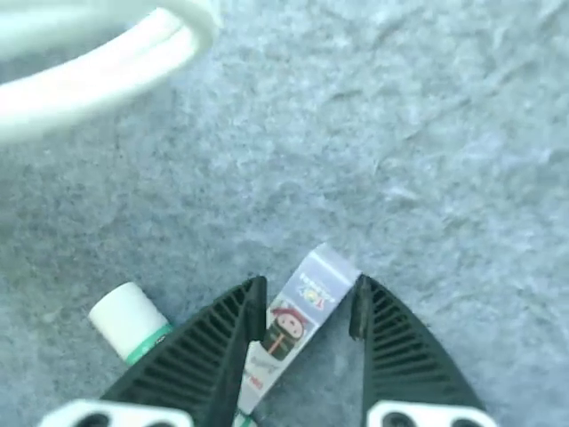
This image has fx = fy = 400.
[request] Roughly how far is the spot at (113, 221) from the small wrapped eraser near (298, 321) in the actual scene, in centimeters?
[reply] Estimated: 8.8 centimeters.
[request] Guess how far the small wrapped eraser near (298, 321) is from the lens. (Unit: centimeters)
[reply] I'd say 11.9 centimeters.
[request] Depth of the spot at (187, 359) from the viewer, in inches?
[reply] Close to 3.6 inches.
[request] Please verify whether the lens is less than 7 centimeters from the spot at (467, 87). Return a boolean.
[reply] false
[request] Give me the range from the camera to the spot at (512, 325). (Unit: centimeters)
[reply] I'd say 11.7 centimeters.
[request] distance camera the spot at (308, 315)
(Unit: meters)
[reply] It's roughly 0.118 meters from the lens.
